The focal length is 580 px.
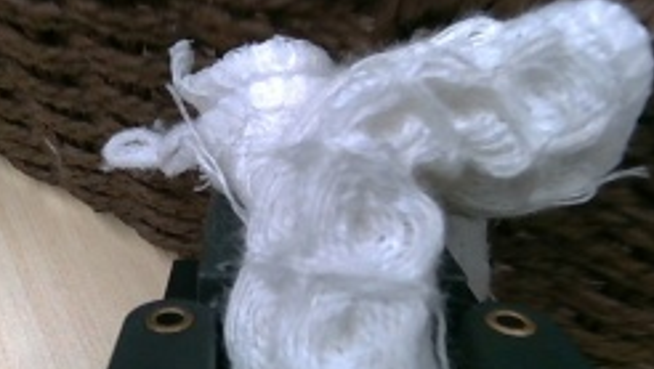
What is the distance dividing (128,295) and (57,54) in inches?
3.23

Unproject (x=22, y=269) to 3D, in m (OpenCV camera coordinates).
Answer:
(-0.095, 0.027, 0.170)

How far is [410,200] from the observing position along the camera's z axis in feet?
0.23

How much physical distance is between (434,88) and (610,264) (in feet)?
0.20

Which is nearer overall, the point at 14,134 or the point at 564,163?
the point at 564,163

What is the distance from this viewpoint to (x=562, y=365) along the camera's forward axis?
0.223ft

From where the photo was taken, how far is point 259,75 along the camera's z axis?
3.01 inches

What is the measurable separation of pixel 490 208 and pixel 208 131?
0.130 ft

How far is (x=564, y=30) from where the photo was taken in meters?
0.06

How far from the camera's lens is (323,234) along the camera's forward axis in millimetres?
69

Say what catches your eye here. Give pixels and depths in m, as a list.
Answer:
- white knitted cloth (352, 266): 0.068 m

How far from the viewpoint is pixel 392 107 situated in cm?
6.8

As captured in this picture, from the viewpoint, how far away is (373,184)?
70mm

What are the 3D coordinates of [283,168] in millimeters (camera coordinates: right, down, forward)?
(-6, -2, 74)

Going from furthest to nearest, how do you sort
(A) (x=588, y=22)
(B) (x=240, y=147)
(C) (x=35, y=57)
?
(C) (x=35, y=57)
(B) (x=240, y=147)
(A) (x=588, y=22)

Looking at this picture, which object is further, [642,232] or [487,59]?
[642,232]

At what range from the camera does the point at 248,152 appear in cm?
7.7
